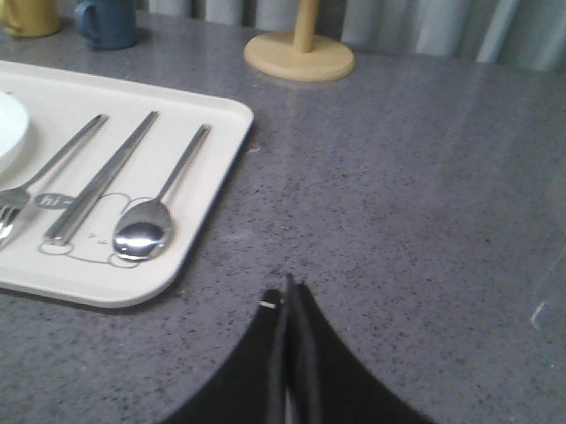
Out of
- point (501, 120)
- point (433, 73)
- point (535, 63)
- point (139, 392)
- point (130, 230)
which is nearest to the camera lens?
point (139, 392)

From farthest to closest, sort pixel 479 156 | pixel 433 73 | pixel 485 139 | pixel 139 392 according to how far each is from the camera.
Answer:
pixel 433 73
pixel 485 139
pixel 479 156
pixel 139 392

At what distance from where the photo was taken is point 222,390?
0.227 feet

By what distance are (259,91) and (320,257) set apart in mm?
268

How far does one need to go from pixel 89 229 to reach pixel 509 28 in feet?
2.022

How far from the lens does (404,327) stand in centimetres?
26.2

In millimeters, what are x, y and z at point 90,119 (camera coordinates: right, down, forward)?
(-180, -78, 416)

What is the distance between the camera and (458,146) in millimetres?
444

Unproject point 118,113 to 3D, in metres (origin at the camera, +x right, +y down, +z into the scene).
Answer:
(-0.158, -0.087, 0.429)

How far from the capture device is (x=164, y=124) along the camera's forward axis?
1.387 ft

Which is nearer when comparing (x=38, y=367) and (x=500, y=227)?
(x=38, y=367)

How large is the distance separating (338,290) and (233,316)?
7.0 centimetres

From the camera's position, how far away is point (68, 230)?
0.973 ft

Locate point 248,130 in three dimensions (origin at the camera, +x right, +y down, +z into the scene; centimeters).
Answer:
(-3.2, -7.1, 43.1)

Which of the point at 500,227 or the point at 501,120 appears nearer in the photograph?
the point at 500,227

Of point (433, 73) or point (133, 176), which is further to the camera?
point (433, 73)

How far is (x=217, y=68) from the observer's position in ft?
1.785

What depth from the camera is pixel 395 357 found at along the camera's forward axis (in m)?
0.245

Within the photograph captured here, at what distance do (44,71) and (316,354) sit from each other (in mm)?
490

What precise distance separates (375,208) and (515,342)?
0.134m

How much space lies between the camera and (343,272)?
0.958 ft

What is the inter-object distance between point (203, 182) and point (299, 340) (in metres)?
0.282

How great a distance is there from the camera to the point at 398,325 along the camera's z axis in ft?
0.861
